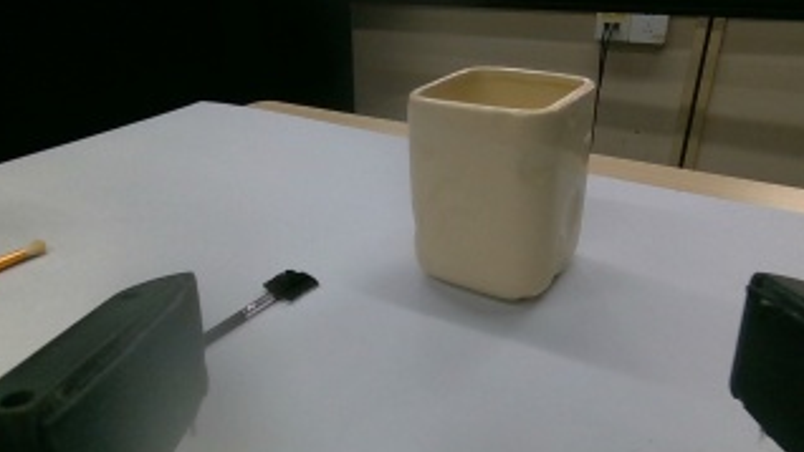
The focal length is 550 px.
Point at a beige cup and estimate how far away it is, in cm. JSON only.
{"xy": [499, 119], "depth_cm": 25.4}
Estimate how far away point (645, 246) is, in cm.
35.8
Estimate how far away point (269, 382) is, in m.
0.26
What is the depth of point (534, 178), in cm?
26.4
